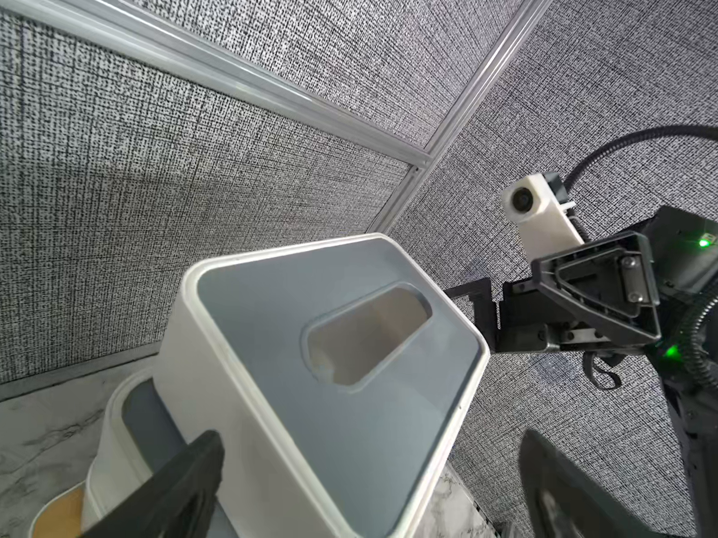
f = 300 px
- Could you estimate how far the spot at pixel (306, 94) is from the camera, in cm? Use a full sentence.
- The spot at pixel (306, 94) appears at a camera distance of 39.9 cm.
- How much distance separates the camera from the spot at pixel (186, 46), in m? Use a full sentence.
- In this image, the depth of the spot at pixel (186, 46) is roughly 0.283 m.
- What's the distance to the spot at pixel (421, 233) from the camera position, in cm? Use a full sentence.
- The estimated depth of the spot at pixel (421, 233) from the camera is 77.6 cm.
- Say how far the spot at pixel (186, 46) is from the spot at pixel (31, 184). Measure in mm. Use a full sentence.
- The Euclidean distance from the spot at pixel (186, 46) to the spot at pixel (31, 184) measures 205 mm.
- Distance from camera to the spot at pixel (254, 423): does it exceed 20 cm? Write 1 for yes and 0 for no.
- 0
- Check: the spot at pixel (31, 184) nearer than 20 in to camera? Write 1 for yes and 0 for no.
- 1
